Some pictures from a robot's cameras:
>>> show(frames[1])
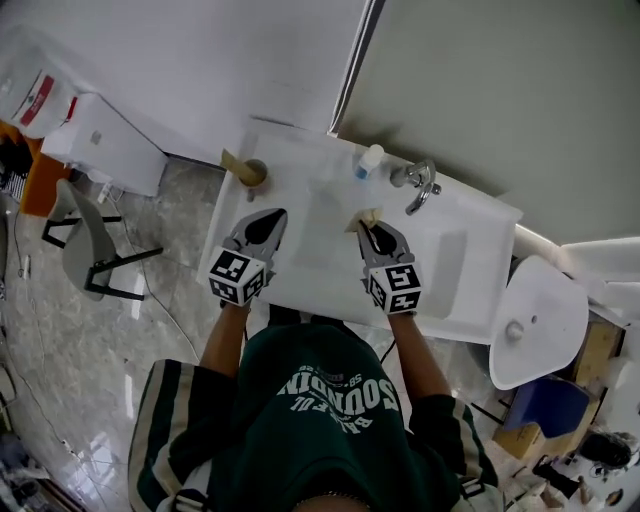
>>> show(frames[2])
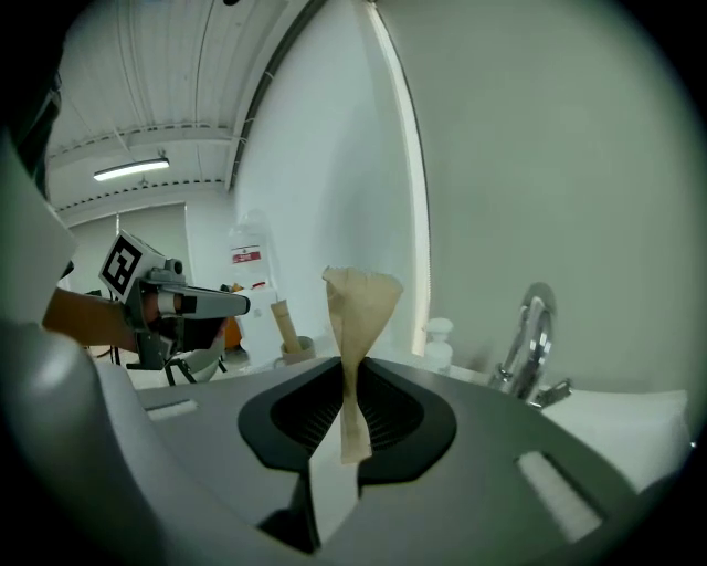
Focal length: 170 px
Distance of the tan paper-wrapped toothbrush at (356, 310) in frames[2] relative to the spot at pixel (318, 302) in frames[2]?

59.6 cm

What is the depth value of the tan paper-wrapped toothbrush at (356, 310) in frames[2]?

9.7 cm

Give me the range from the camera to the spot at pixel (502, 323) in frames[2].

32.9 cm

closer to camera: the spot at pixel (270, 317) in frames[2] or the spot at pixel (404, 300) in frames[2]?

the spot at pixel (404, 300) in frames[2]

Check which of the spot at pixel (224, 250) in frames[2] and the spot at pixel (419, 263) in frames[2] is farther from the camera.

the spot at pixel (224, 250) in frames[2]

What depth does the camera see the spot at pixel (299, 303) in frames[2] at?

82.7 cm

